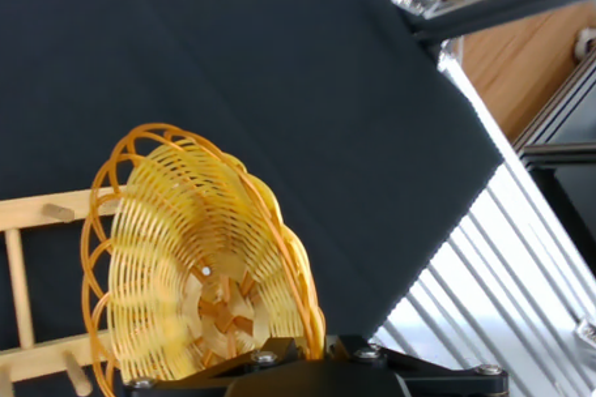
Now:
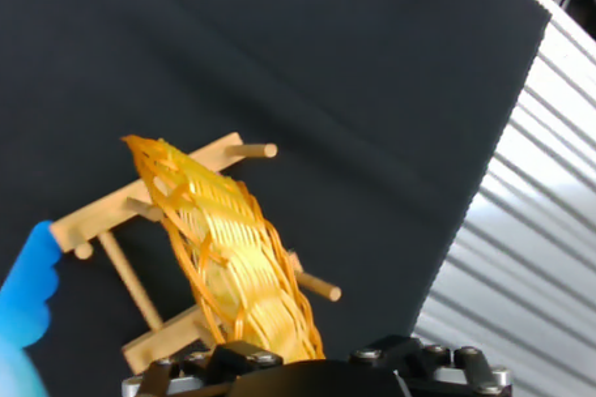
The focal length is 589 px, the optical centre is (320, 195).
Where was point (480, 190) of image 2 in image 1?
[408, 295]
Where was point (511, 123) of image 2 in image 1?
[450, 242]
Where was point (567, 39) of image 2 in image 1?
[517, 185]
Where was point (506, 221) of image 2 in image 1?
[426, 334]
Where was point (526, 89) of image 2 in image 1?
[469, 215]
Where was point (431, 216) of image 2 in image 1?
[356, 308]
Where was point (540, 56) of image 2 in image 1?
[488, 190]
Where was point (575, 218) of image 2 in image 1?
[491, 352]
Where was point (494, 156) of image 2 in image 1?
[428, 267]
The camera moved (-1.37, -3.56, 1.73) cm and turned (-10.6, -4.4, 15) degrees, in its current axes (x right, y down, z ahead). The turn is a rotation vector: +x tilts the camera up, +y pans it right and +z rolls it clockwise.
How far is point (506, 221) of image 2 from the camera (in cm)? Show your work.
Match in image 1: (426, 334)
Lens distortion: small
With the camera's turn undone = (426, 334) rotated by (10.6, 4.4, -15) degrees = (489, 188)
Parallax in y = 188 - 221 = -33 px
Pixels from centre = 188 - 195 = -7 px
Depth = (focal length · move down - pixels from centre · move ahead) / parallax = (589 · (-3.56) - (-7) · 1.73) / (-33) = (-2096.84 - (-12.11)) / (-33) = -2084.73 / (-33) = 63.2 cm
